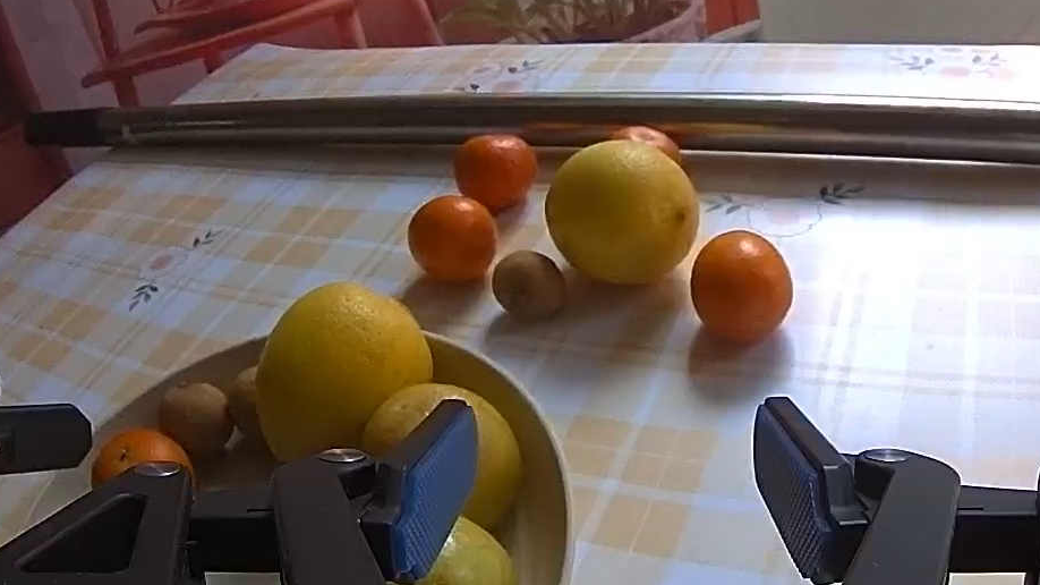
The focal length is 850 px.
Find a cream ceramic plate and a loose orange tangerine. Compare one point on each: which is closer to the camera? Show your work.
Cream ceramic plate: at (547, 503), depth ≈ 21.9 cm
Loose orange tangerine: at (740, 283), depth ≈ 28.2 cm
Compare the depths: 21.9 < 28.2
Closer to the camera: cream ceramic plate
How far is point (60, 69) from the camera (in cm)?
86.6
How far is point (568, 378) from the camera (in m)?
0.294
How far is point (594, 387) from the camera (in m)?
0.289
